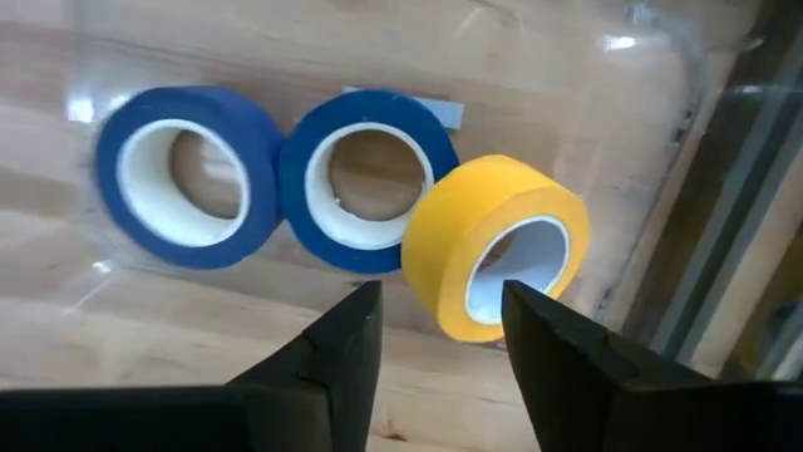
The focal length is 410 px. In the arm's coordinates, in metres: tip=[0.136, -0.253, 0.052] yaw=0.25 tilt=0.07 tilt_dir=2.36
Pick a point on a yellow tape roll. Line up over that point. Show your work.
Yellow tape roll: pixel (494, 200)
Going straight down, the gripper lands at: (444, 271)
Gap right in the picture: about 0.015 m
Gap up in the picture: about 0.021 m
Picture right, in the arm's axes = (cos(yaw), sin(yaw)) = (cos(0.25), sin(0.25)) = (0.969, 0.247)
Picture up, in the arm's axes = (-sin(yaw), cos(yaw)) = (-0.247, 0.969)
Move = gap right * picture right + gap up * picture up = 0.015 * (0.969, 0.247) + 0.021 * (-0.247, 0.969) = (0.009, 0.024) m
Target = tip + move = (0.136, -0.253) + (0.009, 0.024) = (0.145, -0.229) m
Distance to move = sqrt(0.009^2 + 0.024^2) = 0.026 m
Lined up before moving (within 0.02 m)? 0.026 >= 0.02, so no
